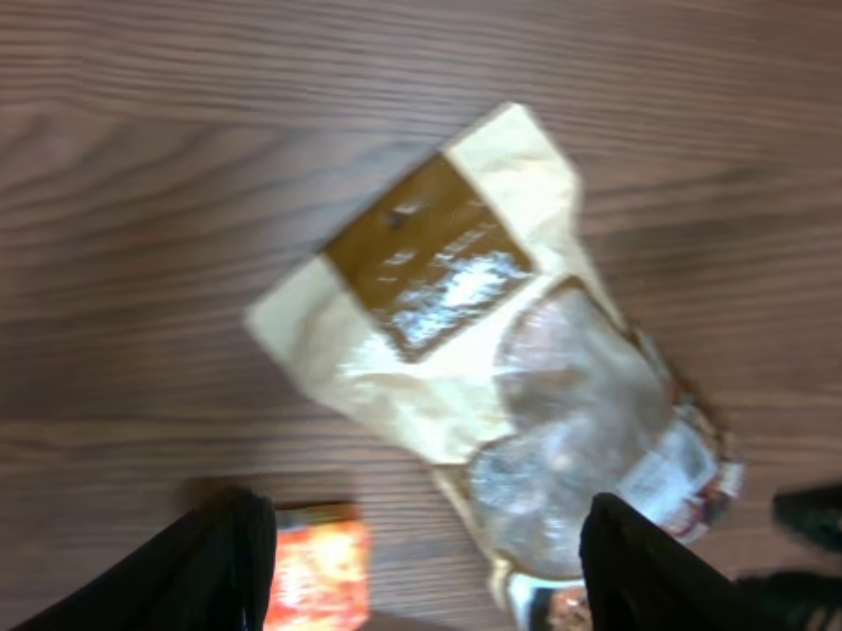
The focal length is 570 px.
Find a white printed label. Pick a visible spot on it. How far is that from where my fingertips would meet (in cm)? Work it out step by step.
Where the fingertips would meet: at (415, 518), depth ≈ 9.5 cm
White printed label: at (670, 474), depth ≈ 26.0 cm
Ahead = object depth − fingertip depth = 26.0 − 9.5 = 16.5 cm
Right of the fingertips ≈ 11.5 cm
Down from the fingertips ≈ 3.8 cm
Total distance = √(ahead² + right² + down²) = √(16.5² + 11.5² + 3.8²) = 20.5 cm
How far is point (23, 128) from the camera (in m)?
0.217
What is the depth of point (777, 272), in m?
0.310
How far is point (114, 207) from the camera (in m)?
0.229
